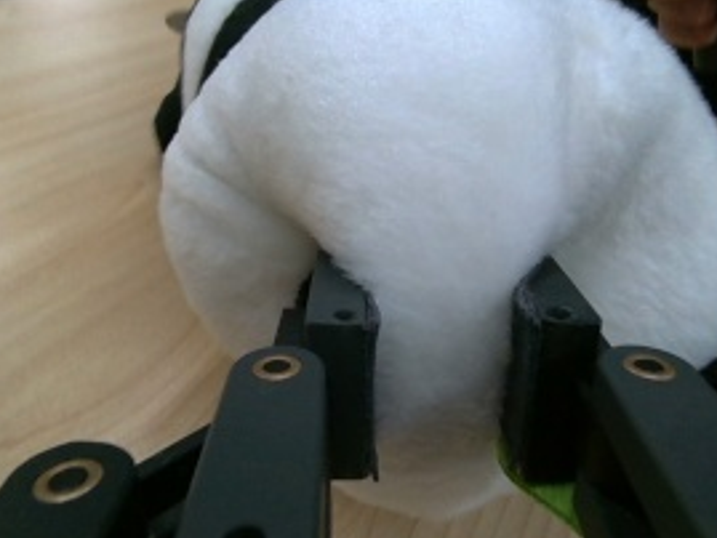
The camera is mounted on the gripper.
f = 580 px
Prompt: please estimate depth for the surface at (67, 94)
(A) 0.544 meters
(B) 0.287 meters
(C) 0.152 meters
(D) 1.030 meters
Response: (B) 0.287 meters

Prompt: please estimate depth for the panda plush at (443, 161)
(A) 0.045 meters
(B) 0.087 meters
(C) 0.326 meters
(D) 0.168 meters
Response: (B) 0.087 meters

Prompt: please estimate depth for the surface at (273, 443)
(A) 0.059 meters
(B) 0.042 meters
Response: (A) 0.059 meters

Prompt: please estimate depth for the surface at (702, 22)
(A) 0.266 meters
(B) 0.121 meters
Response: (A) 0.266 meters

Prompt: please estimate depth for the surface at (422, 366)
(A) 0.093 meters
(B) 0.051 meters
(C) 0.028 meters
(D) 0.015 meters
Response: (A) 0.093 meters

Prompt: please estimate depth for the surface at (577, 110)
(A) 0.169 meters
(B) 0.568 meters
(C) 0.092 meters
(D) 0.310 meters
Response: (C) 0.092 meters

